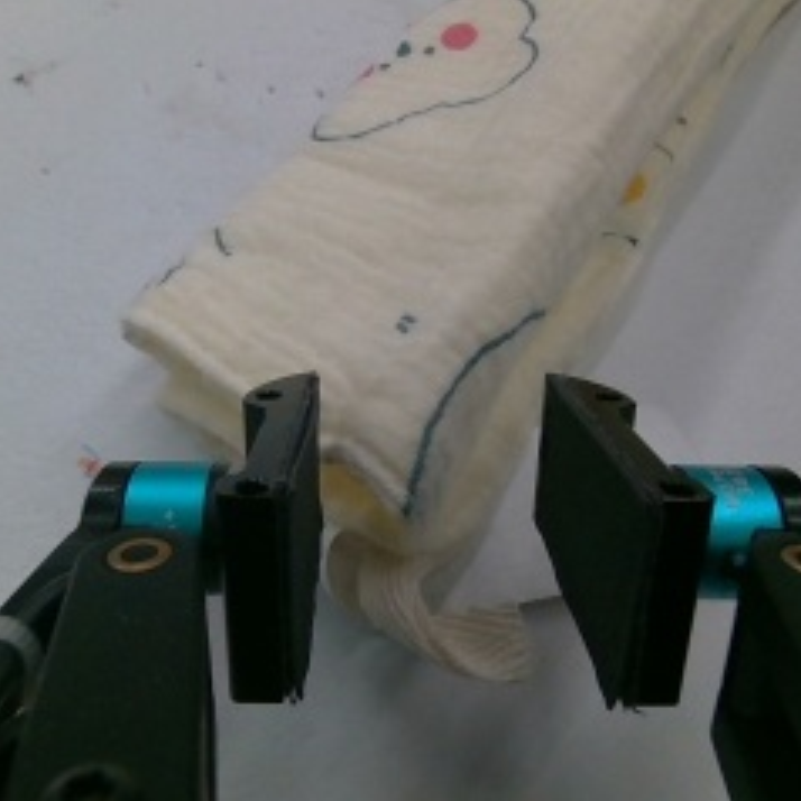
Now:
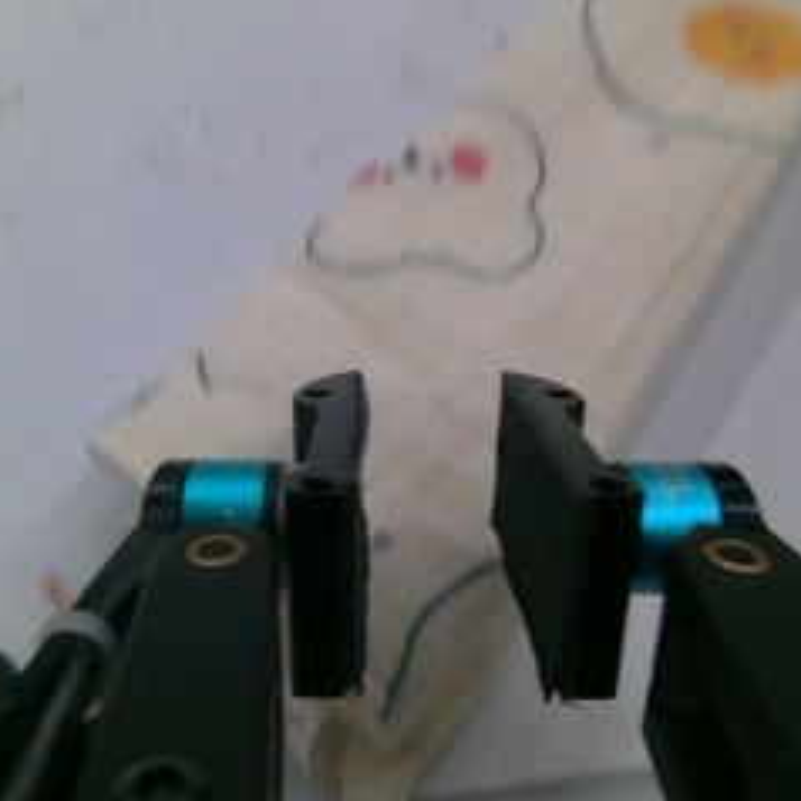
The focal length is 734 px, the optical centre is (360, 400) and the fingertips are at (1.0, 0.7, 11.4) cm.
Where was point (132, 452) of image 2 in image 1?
[165, 321]
